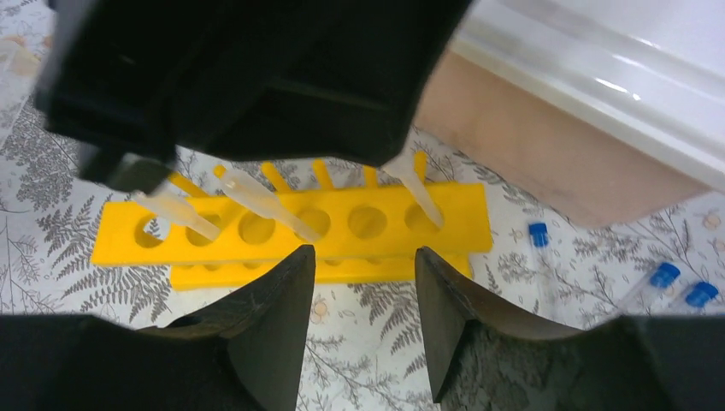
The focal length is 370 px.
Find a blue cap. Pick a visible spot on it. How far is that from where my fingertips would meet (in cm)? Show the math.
Where the fingertips would meet: at (364, 255), depth ≈ 14.9 cm
Blue cap: at (665, 274), depth ≈ 25.9 cm
Forward = object depth − fingertip depth = 25.9 − 14.9 = 11.0 cm
Right of the fingertips ≈ 21.3 cm
Down from the fingertips ≈ 2.7 cm
Total distance = √(forward² + right² + down²) = √(11.0² + 21.3² + 2.7²) = 24.1 cm
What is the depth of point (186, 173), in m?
0.33
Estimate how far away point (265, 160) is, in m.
0.09
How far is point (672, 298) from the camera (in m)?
0.26
